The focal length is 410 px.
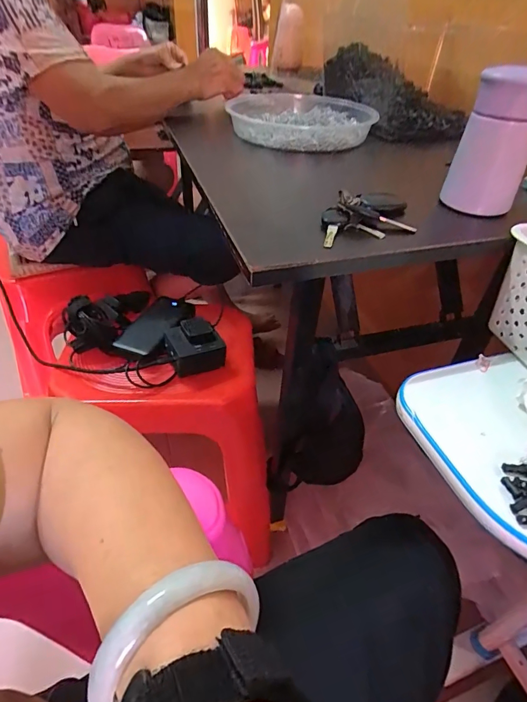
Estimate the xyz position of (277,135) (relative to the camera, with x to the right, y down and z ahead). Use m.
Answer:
(0.020, -0.323, 0.608)

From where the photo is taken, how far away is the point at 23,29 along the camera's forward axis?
601mm

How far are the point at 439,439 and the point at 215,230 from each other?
1.958 feet

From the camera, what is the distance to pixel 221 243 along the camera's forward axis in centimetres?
80.8

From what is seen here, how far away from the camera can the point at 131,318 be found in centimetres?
71.9

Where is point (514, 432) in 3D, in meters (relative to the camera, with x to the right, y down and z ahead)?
(0.214, 0.069, 0.346)

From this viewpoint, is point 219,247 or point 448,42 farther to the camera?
point 448,42

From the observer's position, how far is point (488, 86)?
1.314 ft

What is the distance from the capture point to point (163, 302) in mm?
749

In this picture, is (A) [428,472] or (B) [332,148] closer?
(B) [332,148]

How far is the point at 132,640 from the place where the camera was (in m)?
0.140

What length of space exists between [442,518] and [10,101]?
1.012 meters

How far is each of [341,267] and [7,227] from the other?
677mm

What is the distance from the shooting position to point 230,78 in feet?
2.751

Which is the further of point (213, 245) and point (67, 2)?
point (67, 2)

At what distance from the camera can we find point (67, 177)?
0.751 meters

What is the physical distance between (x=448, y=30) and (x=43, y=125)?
0.921 meters

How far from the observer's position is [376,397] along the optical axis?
896 millimetres

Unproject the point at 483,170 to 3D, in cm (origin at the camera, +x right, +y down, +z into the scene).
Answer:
(23.5, -19.4, 43.6)

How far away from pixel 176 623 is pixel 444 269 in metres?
0.667

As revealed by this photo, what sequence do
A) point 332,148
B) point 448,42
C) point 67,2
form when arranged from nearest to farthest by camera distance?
point 332,148, point 448,42, point 67,2

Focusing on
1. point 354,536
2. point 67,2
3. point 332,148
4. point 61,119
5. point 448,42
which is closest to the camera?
point 354,536
